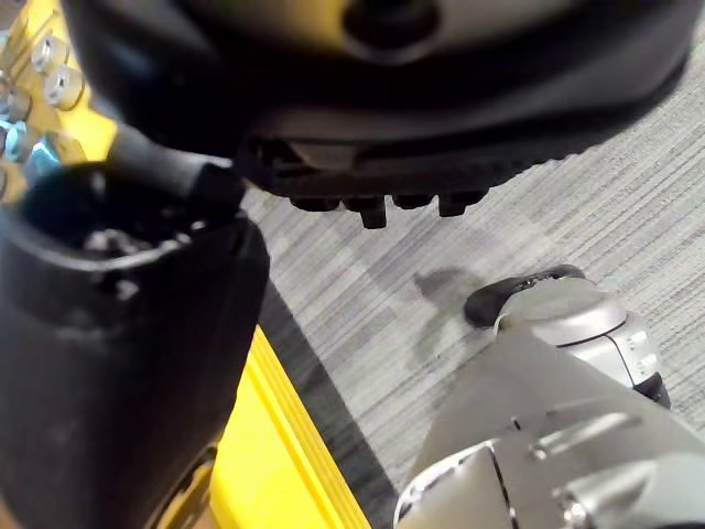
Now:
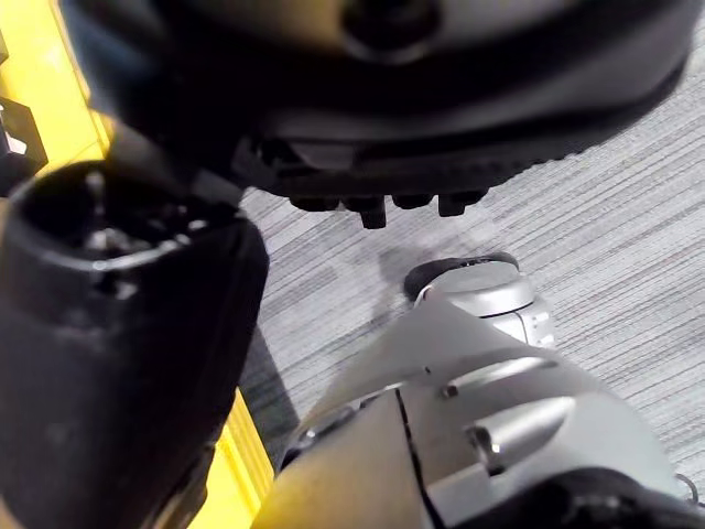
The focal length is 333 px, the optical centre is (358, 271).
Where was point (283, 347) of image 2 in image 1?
[355, 394]
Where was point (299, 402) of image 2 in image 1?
[379, 449]
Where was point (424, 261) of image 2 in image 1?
[481, 286]
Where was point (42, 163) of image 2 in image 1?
hidden
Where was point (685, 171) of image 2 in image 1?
out of view
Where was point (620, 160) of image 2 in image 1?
[668, 149]
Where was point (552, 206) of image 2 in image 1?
[606, 208]
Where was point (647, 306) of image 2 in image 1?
out of view
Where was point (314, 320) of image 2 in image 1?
[381, 362]
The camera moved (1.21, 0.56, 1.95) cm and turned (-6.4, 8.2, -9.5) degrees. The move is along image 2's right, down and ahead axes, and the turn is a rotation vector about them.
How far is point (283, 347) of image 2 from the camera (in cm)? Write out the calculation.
Match in image 1: (355, 394)
Lens distortion: small
Corrected for the turn = (355, 394) rotated by (6.4, -8.2, 9.5) degrees = (291, 349)
Disparity in x = 291 - 283 = 8 px, too small to triangulate
Estimated depth: about 69.3 cm
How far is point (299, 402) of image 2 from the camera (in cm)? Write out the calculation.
Match in image 1: (379, 449)
Lens distortion: small
Corrected for the turn = (379, 449) rotated by (6.4, -8.2, 9.5) degrees = (306, 402)
Disparity in x = 306 - 299 = 7 px, too small to triangulate
Estimated depth: about 68.9 cm
